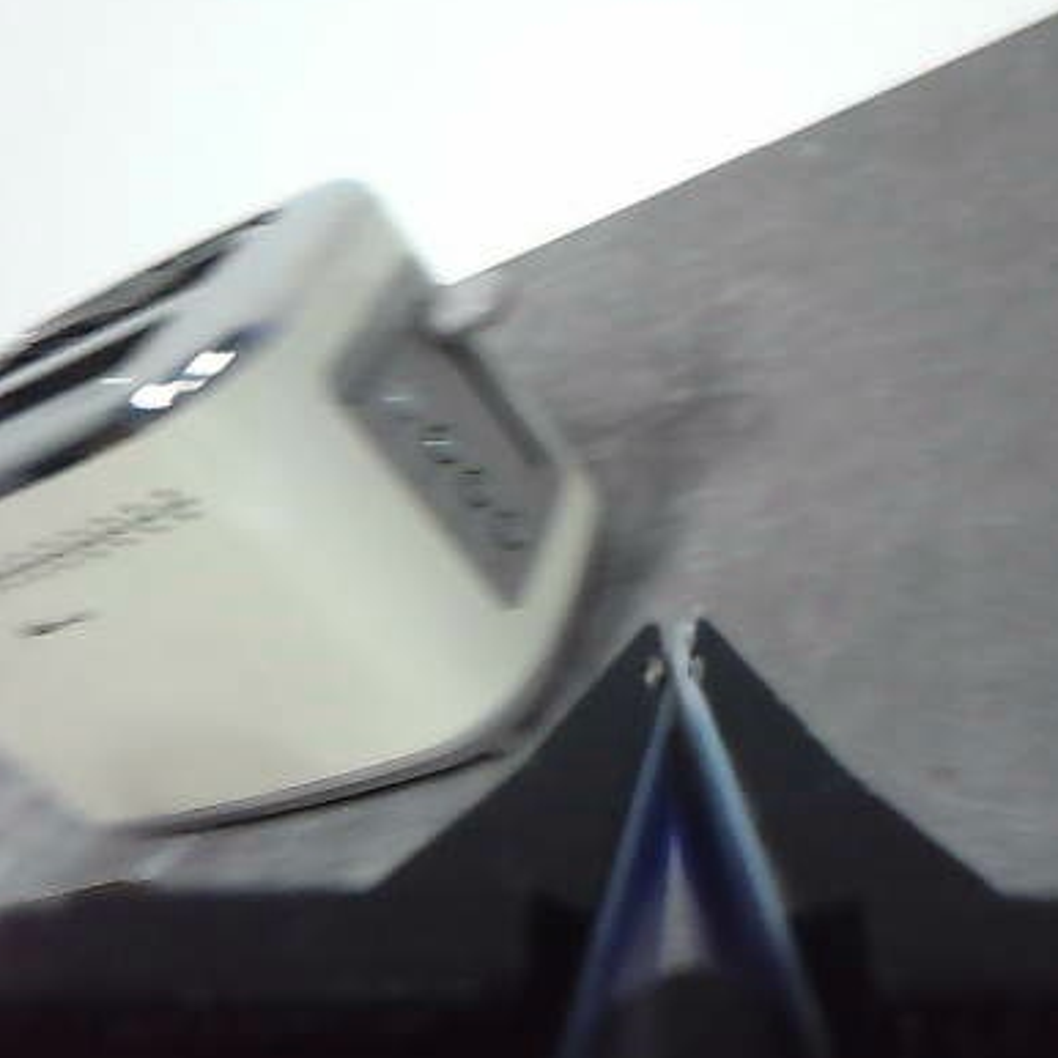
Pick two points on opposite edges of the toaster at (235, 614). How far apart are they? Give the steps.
Physical span: about 22.0 cm
Endpoints: (82, 302), (326, 798)
Span in the image = sqrt((326 - 82)^2 + (798 - 302)^2) = 553 px
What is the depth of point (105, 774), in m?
0.472
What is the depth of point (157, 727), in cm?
44.5
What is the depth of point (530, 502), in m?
0.458
